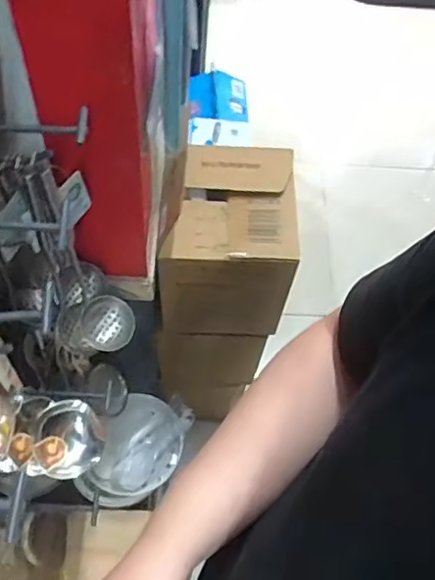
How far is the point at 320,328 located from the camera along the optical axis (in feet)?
1.666

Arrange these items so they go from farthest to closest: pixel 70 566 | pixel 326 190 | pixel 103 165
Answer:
pixel 326 190 → pixel 70 566 → pixel 103 165

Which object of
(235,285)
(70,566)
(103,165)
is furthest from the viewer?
(70,566)

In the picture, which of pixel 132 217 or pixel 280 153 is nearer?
pixel 132 217

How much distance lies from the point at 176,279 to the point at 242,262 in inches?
4.53

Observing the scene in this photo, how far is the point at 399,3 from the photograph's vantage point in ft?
6.762

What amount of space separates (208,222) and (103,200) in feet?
0.548

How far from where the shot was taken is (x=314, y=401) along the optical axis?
1.535ft

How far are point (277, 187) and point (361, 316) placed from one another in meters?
0.473

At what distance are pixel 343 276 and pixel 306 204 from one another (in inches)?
10.85

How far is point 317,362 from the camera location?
48.4cm

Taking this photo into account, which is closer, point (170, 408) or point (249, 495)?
point (249, 495)

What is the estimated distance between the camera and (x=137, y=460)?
119.8 centimetres

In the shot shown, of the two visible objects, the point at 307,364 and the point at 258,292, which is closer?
the point at 307,364

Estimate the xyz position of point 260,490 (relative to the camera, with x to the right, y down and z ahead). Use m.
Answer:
(0.033, 0.156, 0.454)

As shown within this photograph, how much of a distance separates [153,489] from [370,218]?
1167 mm

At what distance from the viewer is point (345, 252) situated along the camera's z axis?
1.905 meters

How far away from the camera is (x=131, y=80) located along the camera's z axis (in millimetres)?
653

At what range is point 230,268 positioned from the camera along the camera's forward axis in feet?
2.887

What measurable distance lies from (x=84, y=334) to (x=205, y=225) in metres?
0.266

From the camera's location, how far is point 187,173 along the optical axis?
0.905m

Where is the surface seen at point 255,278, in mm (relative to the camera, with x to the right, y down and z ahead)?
(58, -17, 900)

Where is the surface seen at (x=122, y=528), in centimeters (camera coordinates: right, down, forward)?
(-19.8, 49.9, 120.1)
